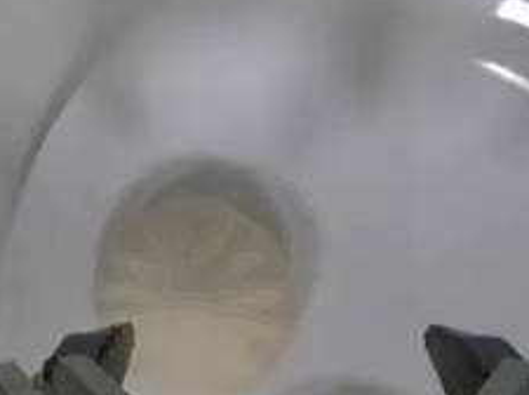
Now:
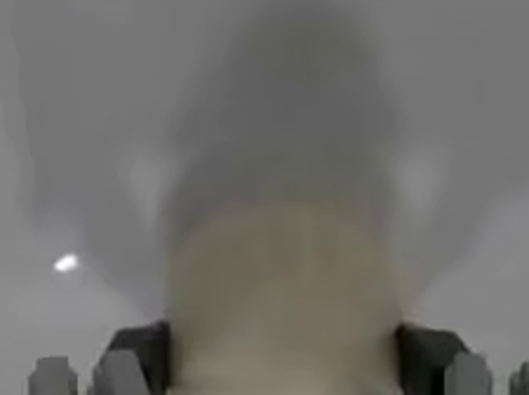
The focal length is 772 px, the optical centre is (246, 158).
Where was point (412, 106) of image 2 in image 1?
hidden
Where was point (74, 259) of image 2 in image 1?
out of view
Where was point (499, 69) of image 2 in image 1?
out of view
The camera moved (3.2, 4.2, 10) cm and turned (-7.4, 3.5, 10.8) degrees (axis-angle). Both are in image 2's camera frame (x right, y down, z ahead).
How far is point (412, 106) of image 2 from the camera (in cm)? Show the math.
Same point in image 1: hidden, so can't triangulate
Estimated depth ≈ 24.0 cm
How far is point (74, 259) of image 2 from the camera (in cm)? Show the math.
Same point in image 1: out of view, so can't triangulate
Estimated depth ≈ 23.3 cm
